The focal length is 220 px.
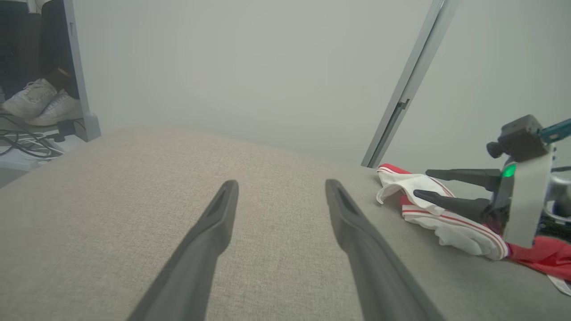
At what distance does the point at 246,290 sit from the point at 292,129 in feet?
1.985

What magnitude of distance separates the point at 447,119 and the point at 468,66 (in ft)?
0.548

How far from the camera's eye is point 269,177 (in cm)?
35.4

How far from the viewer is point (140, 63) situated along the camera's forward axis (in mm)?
638

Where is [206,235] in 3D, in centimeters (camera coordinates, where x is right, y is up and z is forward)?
(-2.6, -2.1, 7.3)

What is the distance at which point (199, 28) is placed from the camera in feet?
1.954

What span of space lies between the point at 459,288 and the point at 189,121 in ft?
2.535

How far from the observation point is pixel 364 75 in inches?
25.90

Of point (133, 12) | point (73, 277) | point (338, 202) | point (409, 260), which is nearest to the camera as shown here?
point (338, 202)

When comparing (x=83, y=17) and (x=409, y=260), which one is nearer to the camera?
(x=409, y=260)

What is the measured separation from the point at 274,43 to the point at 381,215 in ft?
1.787

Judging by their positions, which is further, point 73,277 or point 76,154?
point 76,154

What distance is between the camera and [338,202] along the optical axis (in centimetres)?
8.7

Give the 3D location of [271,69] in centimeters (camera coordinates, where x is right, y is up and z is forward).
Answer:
(-4.3, 30.5, 64.9)

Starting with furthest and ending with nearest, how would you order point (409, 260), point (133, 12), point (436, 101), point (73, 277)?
point (436, 101), point (133, 12), point (409, 260), point (73, 277)

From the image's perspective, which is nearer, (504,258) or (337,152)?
(504,258)

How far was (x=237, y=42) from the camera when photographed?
24.15 inches

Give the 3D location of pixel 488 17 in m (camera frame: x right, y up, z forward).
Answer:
(0.570, 0.434, 0.576)

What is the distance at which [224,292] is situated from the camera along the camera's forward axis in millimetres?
191

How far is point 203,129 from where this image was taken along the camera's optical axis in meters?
0.741

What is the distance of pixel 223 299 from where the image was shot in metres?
0.186

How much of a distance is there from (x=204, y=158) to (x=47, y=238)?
21.3 centimetres

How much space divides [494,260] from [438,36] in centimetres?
62.2
